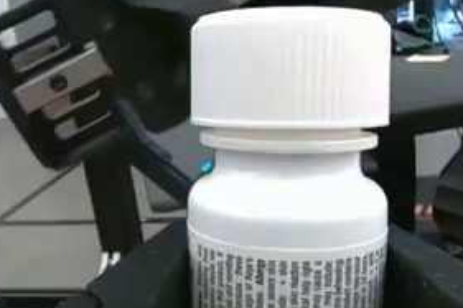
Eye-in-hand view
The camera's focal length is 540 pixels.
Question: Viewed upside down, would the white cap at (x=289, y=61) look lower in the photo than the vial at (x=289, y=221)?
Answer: yes

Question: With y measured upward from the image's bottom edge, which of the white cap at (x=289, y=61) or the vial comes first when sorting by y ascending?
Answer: the vial

